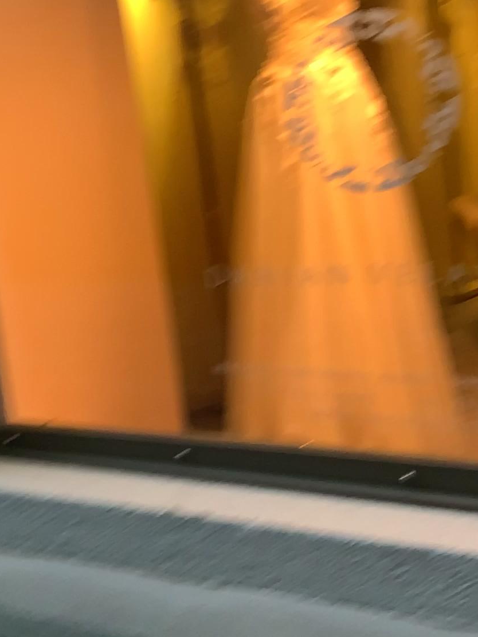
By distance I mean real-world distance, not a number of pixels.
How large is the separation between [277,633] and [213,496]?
0.30 meters

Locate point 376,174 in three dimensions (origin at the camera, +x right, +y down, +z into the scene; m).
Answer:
(0.40, -0.42, 2.64)

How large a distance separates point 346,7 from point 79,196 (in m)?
0.96

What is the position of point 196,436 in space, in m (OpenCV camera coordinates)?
(-0.10, 0.28, 2.24)

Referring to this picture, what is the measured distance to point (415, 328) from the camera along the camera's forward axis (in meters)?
2.68

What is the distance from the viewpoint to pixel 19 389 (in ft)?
8.35

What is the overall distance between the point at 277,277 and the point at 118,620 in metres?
1.06

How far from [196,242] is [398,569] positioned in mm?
2127

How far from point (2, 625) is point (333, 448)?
3.26ft

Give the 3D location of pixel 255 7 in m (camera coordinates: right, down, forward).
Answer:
(0.05, -0.90, 2.61)

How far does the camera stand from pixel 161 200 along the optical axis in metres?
3.60

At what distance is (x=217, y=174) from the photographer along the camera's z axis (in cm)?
375

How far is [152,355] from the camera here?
10.3 feet

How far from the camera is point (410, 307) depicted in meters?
2.69

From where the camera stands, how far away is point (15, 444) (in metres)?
2.39

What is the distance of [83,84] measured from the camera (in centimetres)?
274

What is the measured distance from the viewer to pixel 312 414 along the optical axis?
1981 mm
